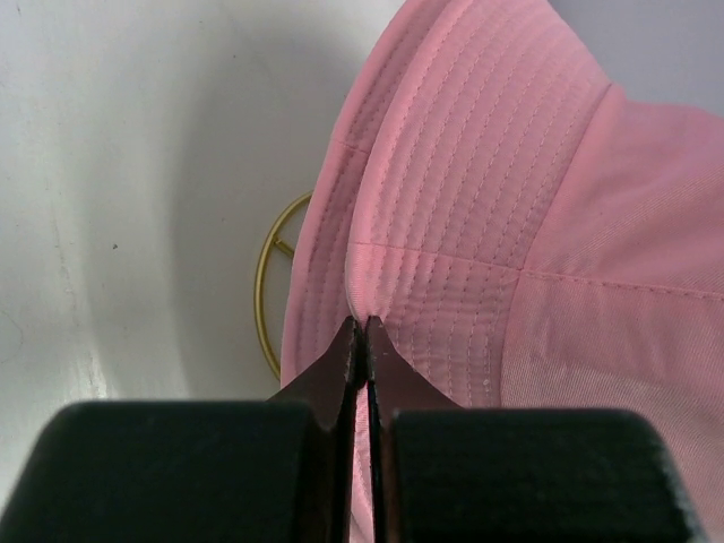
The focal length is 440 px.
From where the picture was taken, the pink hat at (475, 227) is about 17.2 cm away.
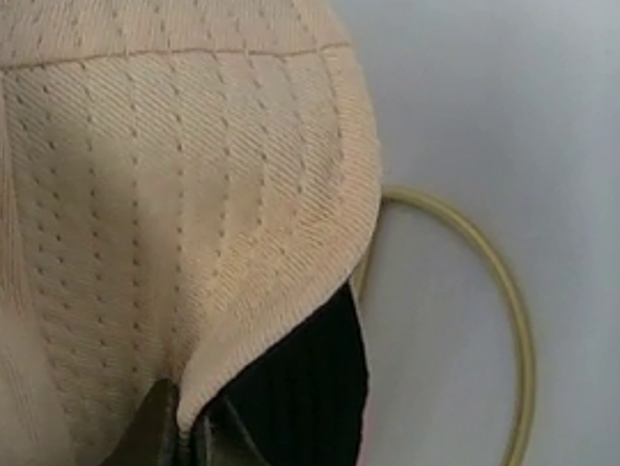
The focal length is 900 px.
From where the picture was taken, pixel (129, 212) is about 15.4 cm away.
